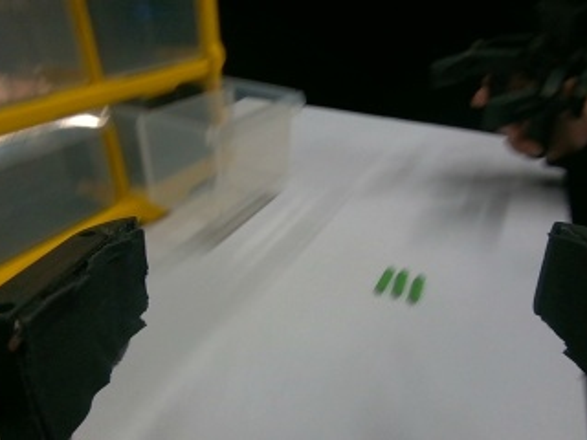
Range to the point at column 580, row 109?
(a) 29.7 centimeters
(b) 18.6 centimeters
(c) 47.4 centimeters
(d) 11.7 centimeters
(a)

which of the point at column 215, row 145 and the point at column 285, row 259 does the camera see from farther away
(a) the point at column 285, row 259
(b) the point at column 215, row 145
(a)

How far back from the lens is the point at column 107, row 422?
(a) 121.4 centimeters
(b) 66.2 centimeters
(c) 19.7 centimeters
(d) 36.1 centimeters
(c)

